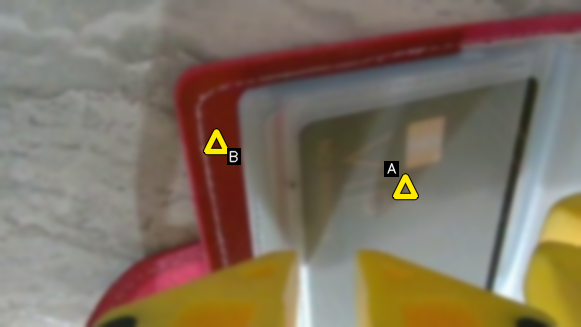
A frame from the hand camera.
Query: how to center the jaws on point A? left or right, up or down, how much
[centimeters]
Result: right by 1.7 centimeters and up by 1.4 centimeters
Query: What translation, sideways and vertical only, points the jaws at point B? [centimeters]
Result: left by 2.1 centimeters and up by 3.0 centimeters
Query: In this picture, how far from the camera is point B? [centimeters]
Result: 8.3 centimeters
